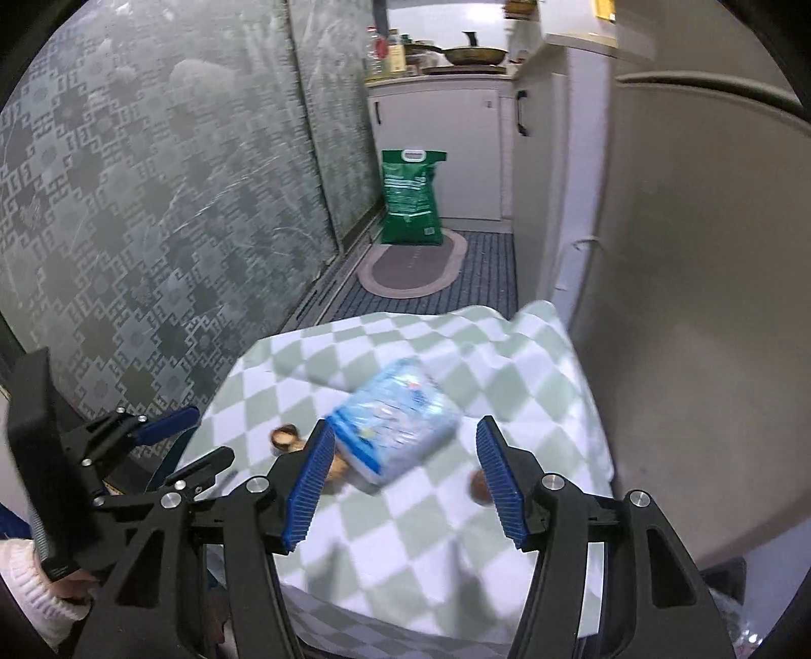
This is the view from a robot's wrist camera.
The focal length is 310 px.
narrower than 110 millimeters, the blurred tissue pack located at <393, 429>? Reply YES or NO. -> YES
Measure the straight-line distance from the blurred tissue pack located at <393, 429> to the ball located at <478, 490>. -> approximately 63 millimeters
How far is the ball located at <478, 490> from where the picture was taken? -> approximately 162 millimeters
